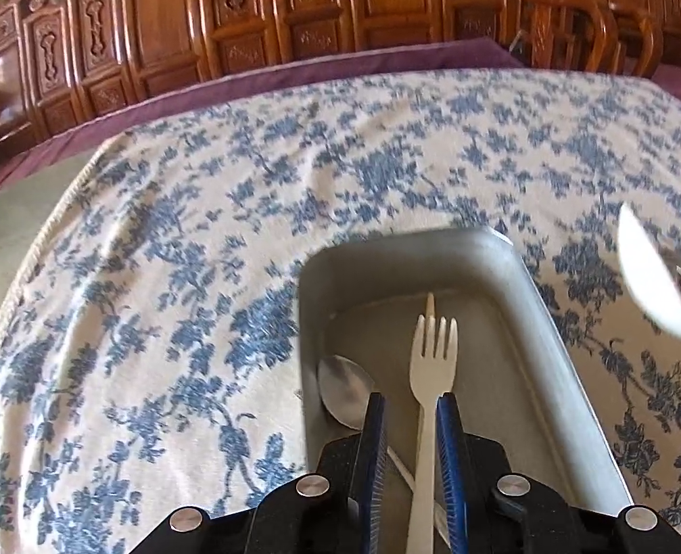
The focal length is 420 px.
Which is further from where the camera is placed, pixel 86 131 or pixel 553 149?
pixel 86 131

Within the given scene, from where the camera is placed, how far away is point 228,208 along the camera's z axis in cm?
38.2

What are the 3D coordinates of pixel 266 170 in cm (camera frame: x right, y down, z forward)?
(-7.9, -11.0, 41.9)

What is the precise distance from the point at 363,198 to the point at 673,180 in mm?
335

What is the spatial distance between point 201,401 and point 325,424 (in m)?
0.085

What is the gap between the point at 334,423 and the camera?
21.5cm

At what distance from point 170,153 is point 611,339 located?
1.719ft

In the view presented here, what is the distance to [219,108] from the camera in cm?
58.6

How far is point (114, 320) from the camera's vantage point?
11.94 inches

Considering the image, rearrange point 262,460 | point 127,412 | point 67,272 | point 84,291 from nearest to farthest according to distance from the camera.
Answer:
1. point 262,460
2. point 127,412
3. point 84,291
4. point 67,272

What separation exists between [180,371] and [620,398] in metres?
0.277

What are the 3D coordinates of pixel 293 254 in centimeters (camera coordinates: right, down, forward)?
(-3.7, -1.7, 32.1)

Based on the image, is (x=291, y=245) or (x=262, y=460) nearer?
(x=262, y=460)

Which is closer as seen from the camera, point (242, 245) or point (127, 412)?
point (127, 412)

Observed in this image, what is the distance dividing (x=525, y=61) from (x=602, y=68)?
35.0 centimetres

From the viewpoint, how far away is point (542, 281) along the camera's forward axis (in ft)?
0.870

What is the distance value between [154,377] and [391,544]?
0.607 ft

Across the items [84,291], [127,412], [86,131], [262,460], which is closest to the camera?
[262,460]

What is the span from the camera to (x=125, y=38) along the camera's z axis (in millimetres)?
1043

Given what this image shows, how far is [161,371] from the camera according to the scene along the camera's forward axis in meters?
0.262

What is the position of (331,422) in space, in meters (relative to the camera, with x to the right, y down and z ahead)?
(-0.006, 0.078, 0.215)

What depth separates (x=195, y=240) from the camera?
13.84 inches

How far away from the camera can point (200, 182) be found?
428 millimetres
